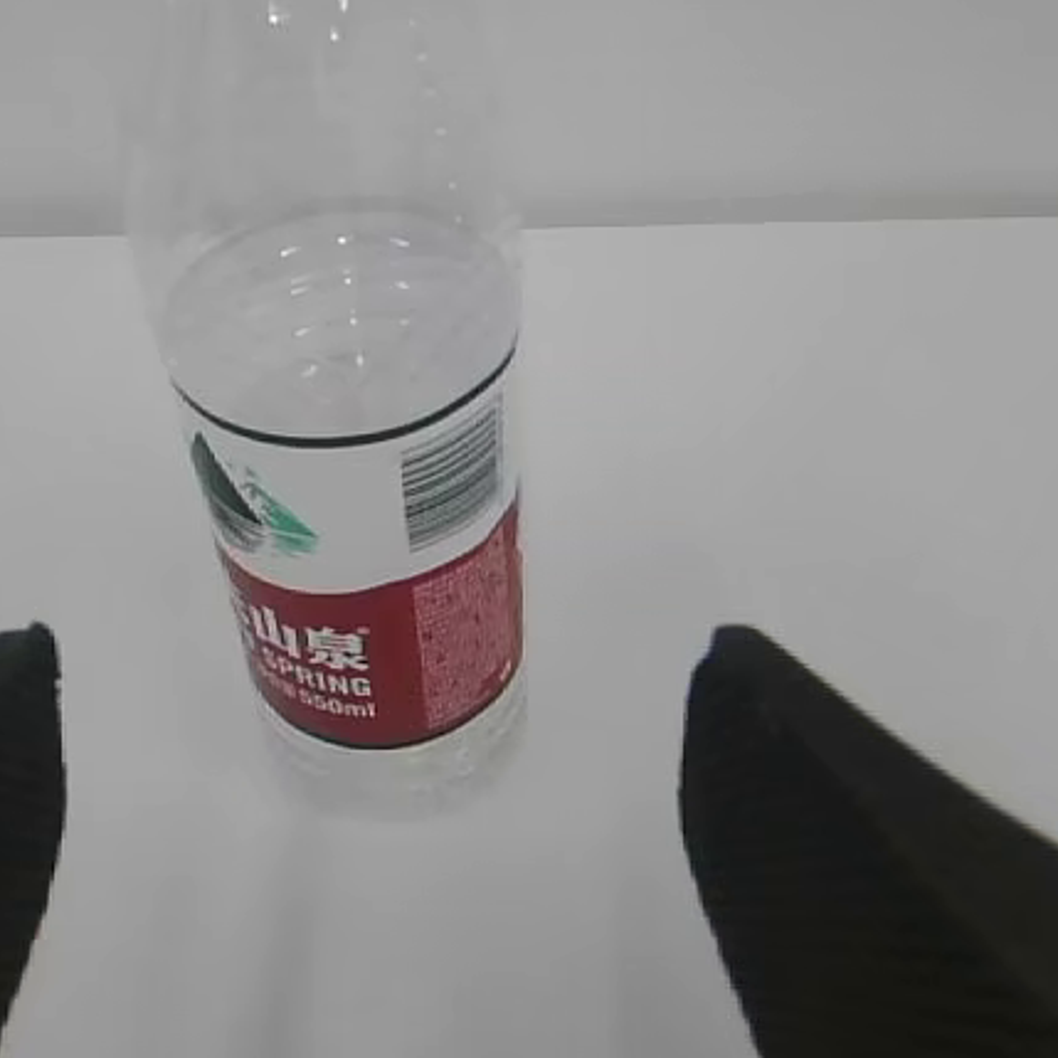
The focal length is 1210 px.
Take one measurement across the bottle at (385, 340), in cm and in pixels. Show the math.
Physical size ≈ 5.8 cm
Opposite edges: (160, 342), (517, 339)
Size in pixels = √((517 − 160)² + (342 − 339)²) = 357 px
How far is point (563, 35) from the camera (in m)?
0.414
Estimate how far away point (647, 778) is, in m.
0.279
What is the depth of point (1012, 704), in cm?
28.4
